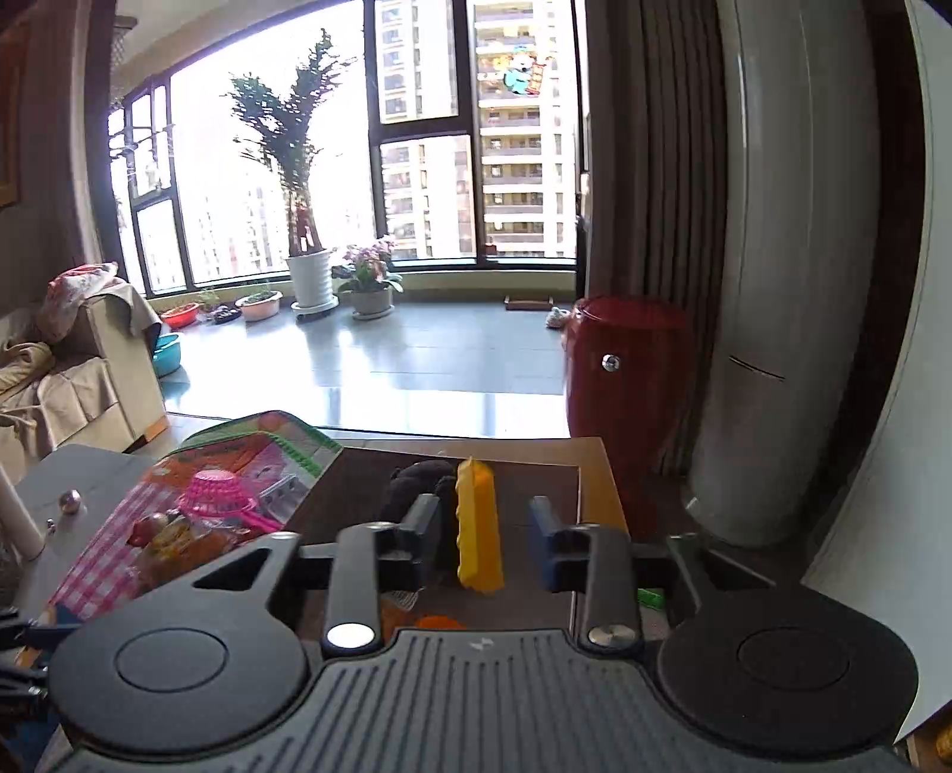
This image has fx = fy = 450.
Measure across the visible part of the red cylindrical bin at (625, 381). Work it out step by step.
Actual size: about 22.8 cm
Opposite edges: (565, 400), (676, 425)
Size in pixels = sqrt((676 - 565)^2 + (425 - 400)^2) = 114 px
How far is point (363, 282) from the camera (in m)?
2.62
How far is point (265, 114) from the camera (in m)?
2.18
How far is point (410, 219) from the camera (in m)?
2.81
